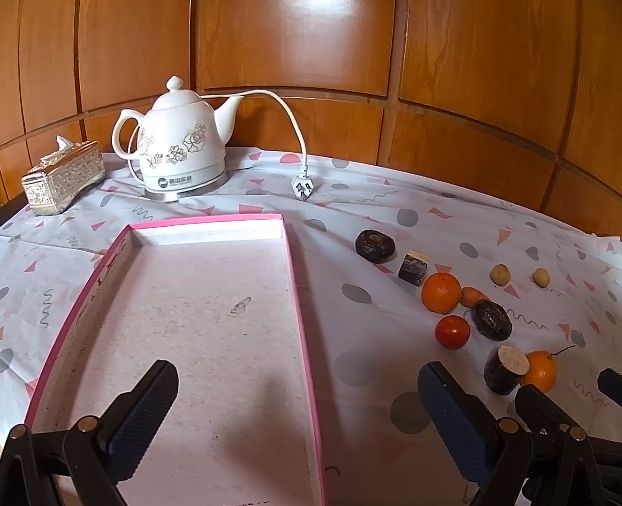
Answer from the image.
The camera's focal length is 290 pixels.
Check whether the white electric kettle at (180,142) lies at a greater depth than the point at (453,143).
No.
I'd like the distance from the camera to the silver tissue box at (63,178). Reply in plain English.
Measured from the camera, the silver tissue box at (63,178) is 15.2 inches away.
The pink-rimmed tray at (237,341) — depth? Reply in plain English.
The distance from the camera to the pink-rimmed tray at (237,341) comes out to 8.1 inches.
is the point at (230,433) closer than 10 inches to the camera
Yes.
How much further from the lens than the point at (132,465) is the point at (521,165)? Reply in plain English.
The camera's distance to the point at (521,165) is greater than its distance to the point at (132,465) by 15.7 inches.
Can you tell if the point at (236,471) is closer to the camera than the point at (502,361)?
Yes.
